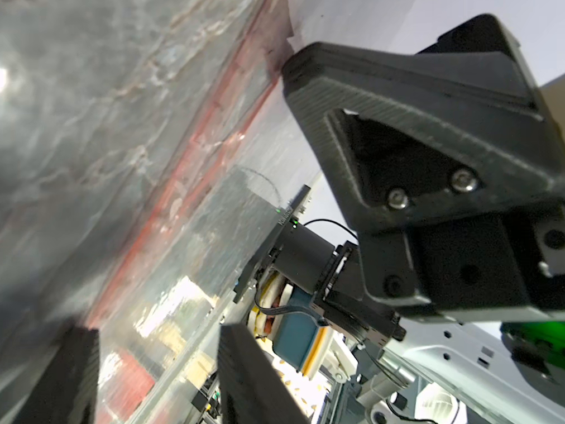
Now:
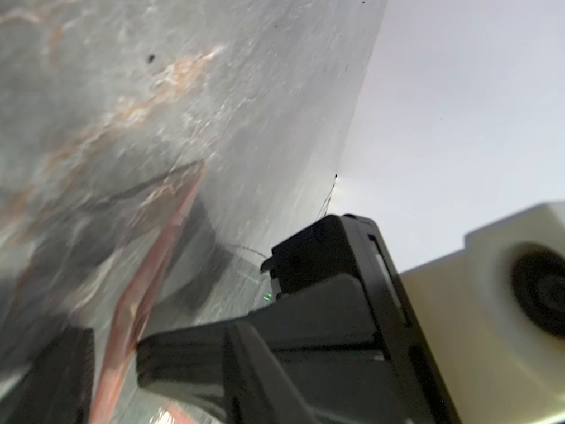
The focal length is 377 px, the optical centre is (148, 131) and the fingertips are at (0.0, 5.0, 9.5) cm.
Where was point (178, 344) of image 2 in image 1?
[344, 55]
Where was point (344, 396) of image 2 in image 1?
[502, 134]
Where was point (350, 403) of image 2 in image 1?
[508, 140]
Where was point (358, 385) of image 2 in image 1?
[516, 130]
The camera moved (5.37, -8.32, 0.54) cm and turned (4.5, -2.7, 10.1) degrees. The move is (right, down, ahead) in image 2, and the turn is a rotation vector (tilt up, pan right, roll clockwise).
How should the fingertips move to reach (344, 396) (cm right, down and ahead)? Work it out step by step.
Match in image 1: (502, 134)
Lens distortion: small
Corrected for the turn = (502, 134) rotated by (-4.5, 2.7, -10.1) degrees = (533, 98)
Shift in y = 98 - 396 = -298 px
Pixels from centre = 98 - 131 = -33 px
Depth = (focal length · move down - pixels from centre · move ahead) / shift = (377 · (-8.32) - (-33) · 0.54) / (-298) = (-3136.64 - (-17.82)) / (-298) = -3118.82 / (-298) = 10.5 cm
Right of the camera ≈ 5.5 cm
Down from the camera ≈ 6.9 cm
From the fingertips = (right, down, depth) - fingertips = (5.5, 6.9, 10.5) - (0.0, 5.0, 9.5) = (5.5, 1.9, 1.0) cm
Between the fingers? no
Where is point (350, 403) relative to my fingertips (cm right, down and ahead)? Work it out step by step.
Match in image 1: (508, 140)
Lens distortion: small
Corrected for the turn = (508, 140) rotated by (-4.5, 2.7, -10.1) degrees = (541, 103)
Shift in y = 103 - 403 = -300 px
Pixels from centre = 103 - 131 = -28 px
Depth = (focal length · move down - pixels from centre · move ahead) / shift = (377 · (-8.32) - (-28) · 0.54) / (-300) = (-3136.64 - (-15.12)) / (-300) = -3121.52 / (-300) = 10.4 cm
Right of the camera ≈ 5.6 cm
Down from the camera ≈ 7.0 cm
From the fingertips = (right, down, depth) - fingertips = (5.6, 7.0, 10.4) - (0.0, 5.0, 9.5) = (5.6, 2.0, 0.9) cm
Between the fingers? no
